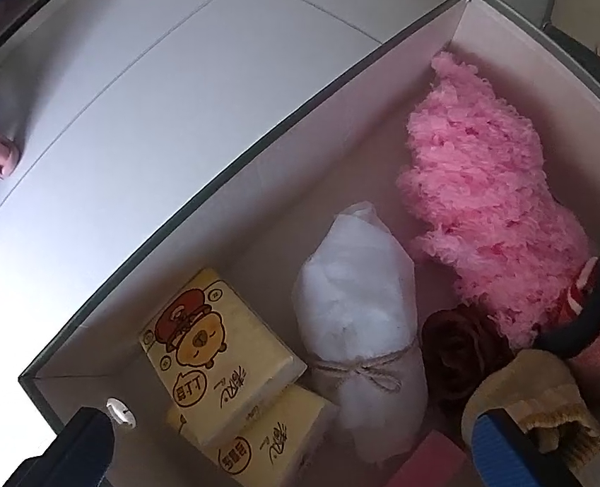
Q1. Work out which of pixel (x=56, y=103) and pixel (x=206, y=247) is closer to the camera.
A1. Pixel (x=206, y=247)

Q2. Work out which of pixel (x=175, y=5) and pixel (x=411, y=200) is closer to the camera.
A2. Pixel (x=411, y=200)

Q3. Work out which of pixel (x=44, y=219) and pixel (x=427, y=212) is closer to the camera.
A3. Pixel (x=427, y=212)

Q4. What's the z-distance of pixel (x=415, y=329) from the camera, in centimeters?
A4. 17.7 cm

